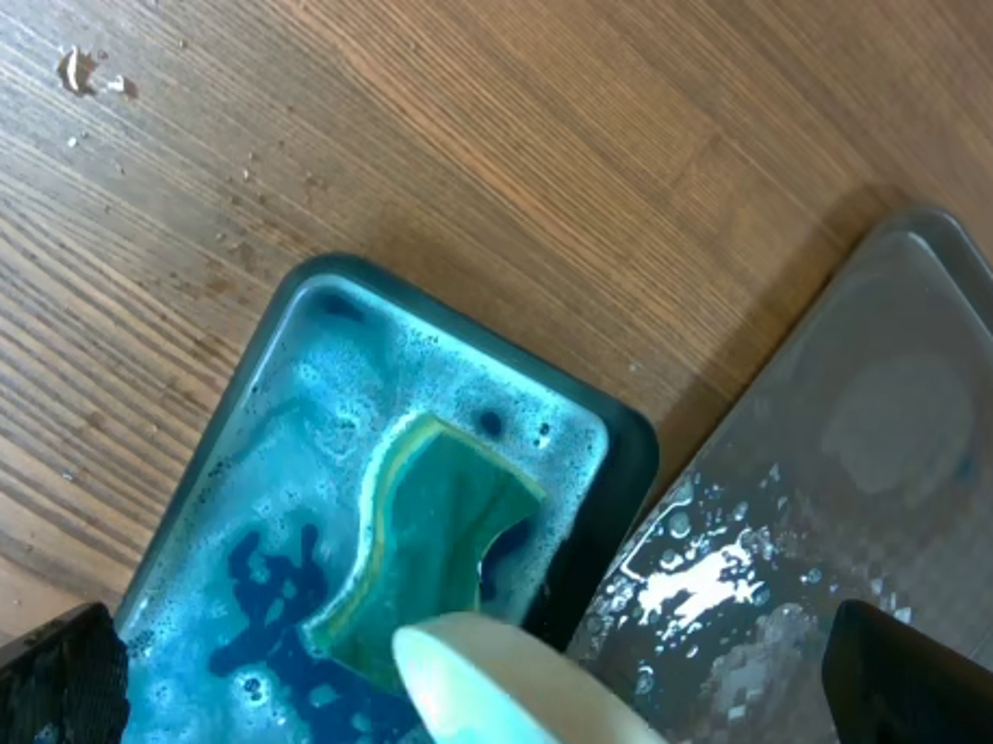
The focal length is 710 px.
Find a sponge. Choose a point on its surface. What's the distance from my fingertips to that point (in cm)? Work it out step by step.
Where the fingertips would meet: pixel (469, 642), depth ≈ 9.5 cm
Sponge: pixel (454, 495), depth ≈ 33.3 cm
Ahead = object depth - fingertip depth = 33.3 - 9.5 = 23.8 cm
Right of the fingertips ≈ -1.0 cm
Down from the fingertips ≈ 1.5 cm
Distance = √(ahead² + right² + down²) = √(23.8² + (-1.0)² + 1.5²) = 23.9 cm
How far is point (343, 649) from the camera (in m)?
0.33
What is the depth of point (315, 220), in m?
0.30
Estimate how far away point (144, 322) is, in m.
0.28
